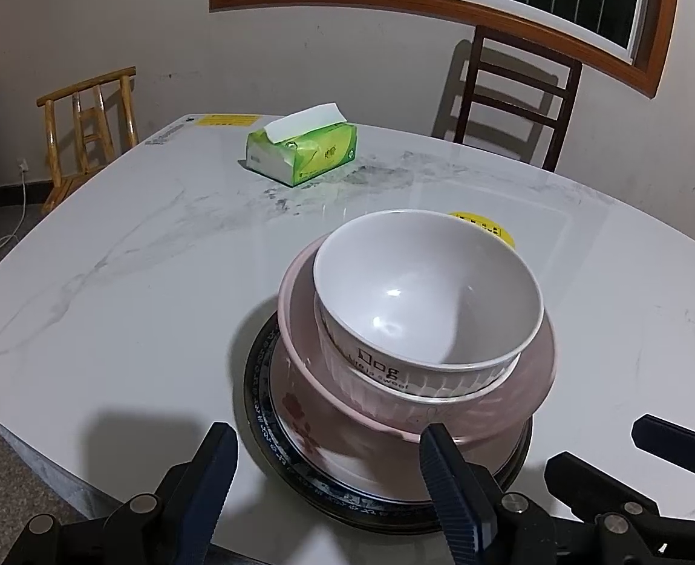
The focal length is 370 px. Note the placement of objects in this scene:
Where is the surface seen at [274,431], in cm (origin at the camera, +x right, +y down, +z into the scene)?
(-4.2, 8.5, 19.8)

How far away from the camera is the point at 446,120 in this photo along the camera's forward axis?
1.153 meters

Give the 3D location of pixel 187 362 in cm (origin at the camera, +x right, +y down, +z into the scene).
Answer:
(-12.5, 6.0, 26.7)

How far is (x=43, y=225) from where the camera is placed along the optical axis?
0.408 m

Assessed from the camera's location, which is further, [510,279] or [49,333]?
[49,333]

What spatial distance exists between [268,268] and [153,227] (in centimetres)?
16.9

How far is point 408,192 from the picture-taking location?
0.490 metres

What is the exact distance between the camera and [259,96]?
1.177 metres

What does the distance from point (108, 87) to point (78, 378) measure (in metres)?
1.396

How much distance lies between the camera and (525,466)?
0.732 feet

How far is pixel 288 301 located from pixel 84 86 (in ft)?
4.722

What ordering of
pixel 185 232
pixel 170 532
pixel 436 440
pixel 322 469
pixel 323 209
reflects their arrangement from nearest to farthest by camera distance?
pixel 170 532
pixel 436 440
pixel 322 469
pixel 185 232
pixel 323 209

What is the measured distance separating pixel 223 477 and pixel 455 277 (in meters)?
0.175

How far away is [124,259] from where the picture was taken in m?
0.354

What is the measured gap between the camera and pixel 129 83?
41.99 inches

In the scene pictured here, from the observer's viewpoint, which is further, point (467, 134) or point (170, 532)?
point (467, 134)

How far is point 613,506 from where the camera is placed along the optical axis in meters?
0.083

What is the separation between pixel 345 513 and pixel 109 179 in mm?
585

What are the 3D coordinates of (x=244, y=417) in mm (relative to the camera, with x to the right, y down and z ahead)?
(-71, 92, 238)

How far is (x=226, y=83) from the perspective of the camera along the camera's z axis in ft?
3.781

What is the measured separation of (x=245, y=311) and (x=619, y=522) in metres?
0.298

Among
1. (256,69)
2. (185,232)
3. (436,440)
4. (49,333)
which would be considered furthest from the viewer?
(256,69)

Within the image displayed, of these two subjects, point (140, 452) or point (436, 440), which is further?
point (140, 452)
